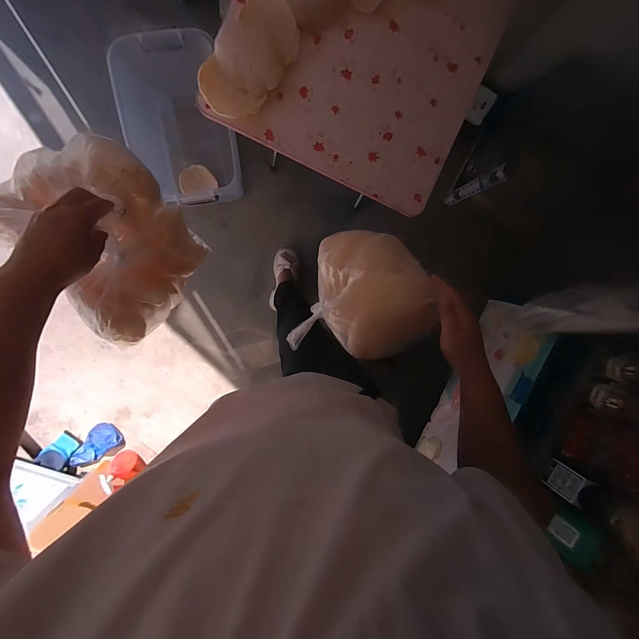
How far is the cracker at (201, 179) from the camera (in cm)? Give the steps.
Edges: (178, 181), (217, 182)
Actual size ≈ 14.7 cm
Size in pixels = √((217 − 178)² + (182 − 181)²) = 39 px
Focal length ≈ 300 px
Distance = focal length × actual size / size in pixels = 300 × 14.7 / 39 = 113.1 cm
